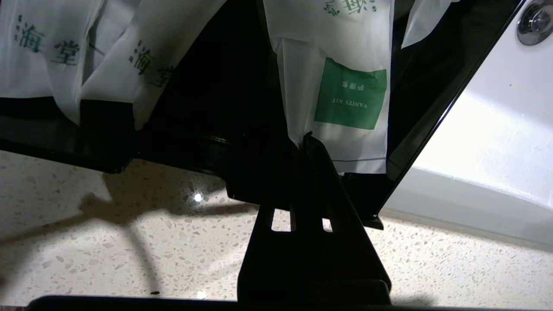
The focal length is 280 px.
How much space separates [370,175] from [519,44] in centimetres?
34.1

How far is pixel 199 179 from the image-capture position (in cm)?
17.5

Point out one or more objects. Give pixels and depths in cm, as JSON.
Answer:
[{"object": "green square label", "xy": [341, 104], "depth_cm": 13.4}]

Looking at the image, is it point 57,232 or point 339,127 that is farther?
point 57,232

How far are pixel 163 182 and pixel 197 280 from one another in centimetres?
9.0

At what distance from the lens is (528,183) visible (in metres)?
0.419

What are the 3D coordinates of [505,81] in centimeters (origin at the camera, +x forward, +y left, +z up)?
(35.4, -29.5, 10.0)

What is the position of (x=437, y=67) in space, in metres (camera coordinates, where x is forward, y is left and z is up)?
(0.133, -0.078, 0.044)

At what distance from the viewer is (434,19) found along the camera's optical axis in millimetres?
131

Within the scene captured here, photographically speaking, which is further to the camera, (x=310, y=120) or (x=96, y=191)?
(x=96, y=191)

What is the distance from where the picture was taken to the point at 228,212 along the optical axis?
0.626 ft

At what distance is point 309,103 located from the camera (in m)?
0.132

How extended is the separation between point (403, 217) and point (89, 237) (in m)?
0.236

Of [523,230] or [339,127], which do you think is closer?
[339,127]

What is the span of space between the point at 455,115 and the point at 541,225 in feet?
0.626

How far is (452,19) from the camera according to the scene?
0.130 m

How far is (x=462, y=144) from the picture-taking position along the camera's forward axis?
0.373 meters

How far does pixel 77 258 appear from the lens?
0.185m
